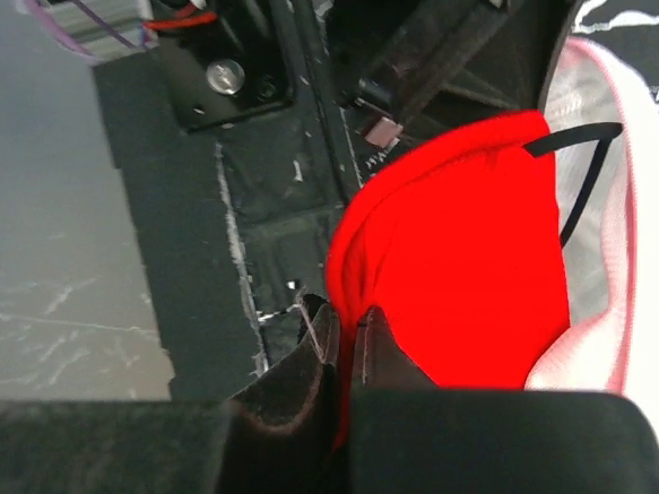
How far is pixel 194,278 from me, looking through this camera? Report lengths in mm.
281 mm
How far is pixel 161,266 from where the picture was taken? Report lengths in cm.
28.4 cm
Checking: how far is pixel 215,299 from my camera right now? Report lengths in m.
0.278 m
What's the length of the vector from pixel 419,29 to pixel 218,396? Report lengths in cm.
22.0 cm
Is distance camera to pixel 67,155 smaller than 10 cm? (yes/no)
no
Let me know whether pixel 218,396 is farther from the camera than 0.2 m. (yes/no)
yes
